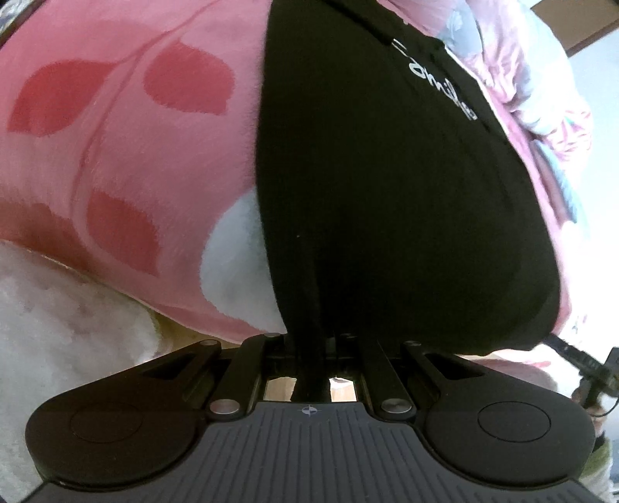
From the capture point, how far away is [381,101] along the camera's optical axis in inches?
7.06

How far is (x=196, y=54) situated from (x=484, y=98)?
1.807 ft

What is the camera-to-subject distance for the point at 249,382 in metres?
0.070

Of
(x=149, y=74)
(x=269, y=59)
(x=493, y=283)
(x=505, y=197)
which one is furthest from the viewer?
(x=505, y=197)

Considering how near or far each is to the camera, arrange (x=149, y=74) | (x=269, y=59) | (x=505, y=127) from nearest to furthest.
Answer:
(x=149, y=74) < (x=269, y=59) < (x=505, y=127)

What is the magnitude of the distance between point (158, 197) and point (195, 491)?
0.104 metres

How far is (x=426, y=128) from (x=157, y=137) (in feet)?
0.644

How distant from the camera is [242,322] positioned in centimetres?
16.1

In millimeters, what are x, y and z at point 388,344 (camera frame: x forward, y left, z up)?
(99, -28, -32)

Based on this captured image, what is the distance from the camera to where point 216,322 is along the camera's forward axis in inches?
6.51

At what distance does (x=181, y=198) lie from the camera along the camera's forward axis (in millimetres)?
109

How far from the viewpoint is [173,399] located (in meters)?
0.061

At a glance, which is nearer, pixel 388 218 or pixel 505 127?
pixel 388 218

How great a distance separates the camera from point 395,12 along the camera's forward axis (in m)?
0.376

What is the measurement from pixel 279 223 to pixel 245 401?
0.073 metres

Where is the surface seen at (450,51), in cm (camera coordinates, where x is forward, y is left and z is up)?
(46.6, -31.0, 45.0)

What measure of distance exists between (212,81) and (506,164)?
14.82 inches

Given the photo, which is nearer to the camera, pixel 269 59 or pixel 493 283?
pixel 269 59

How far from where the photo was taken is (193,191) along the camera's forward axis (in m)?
0.110

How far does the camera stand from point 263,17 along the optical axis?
5.87 inches

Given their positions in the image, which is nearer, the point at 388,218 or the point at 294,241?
the point at 294,241

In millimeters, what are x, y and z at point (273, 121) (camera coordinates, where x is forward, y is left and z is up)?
(124, 17, 63)

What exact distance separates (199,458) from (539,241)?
41.6cm
